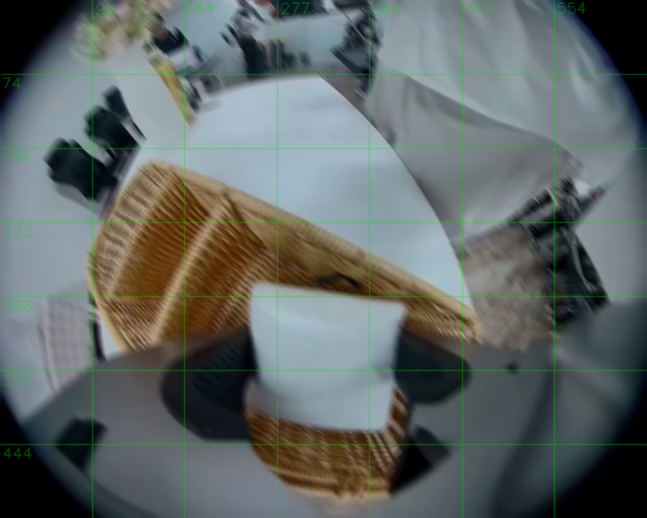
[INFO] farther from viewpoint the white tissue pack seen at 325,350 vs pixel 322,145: pixel 322,145
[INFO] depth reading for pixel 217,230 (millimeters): 80
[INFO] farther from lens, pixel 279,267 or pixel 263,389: pixel 279,267
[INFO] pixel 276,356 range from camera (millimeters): 69
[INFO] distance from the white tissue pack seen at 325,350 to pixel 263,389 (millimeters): 43
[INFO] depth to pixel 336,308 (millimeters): 72
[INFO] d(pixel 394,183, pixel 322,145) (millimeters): 132
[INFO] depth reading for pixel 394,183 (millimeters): 206
